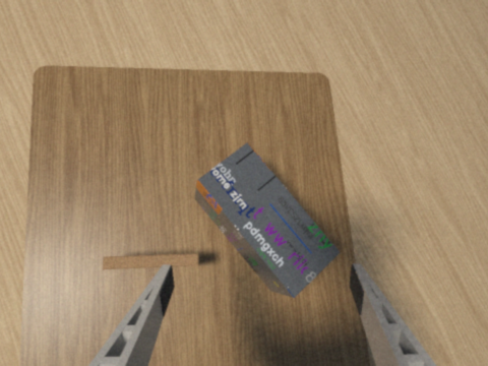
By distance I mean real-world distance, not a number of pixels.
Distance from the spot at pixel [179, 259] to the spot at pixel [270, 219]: 2.9 inches
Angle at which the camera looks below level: 74°
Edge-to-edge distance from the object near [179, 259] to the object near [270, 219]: 1.1 inches
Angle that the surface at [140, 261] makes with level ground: 0°
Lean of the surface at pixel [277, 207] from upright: 90°
